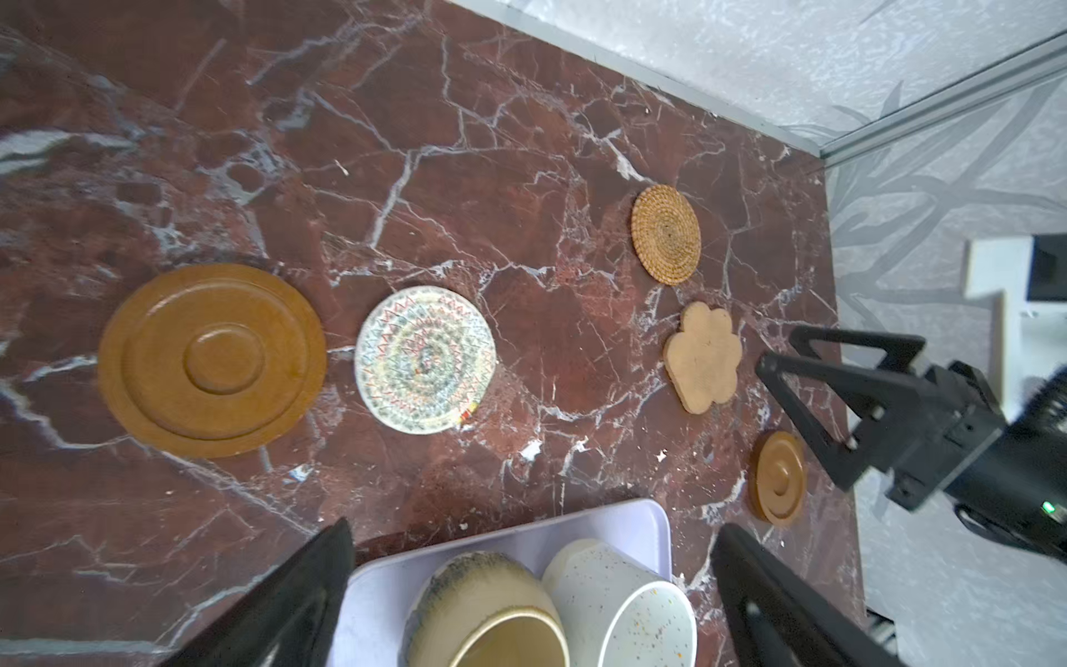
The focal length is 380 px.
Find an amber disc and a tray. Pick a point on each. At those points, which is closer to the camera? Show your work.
Amber disc: at (213, 346), depth ≈ 22.8 cm
Tray: at (631, 524), depth ≈ 36.9 cm
Compare the depths: 22.8 < 36.9
Answer: amber disc
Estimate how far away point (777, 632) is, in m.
0.071
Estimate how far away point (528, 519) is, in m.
0.323
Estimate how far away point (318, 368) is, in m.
0.250
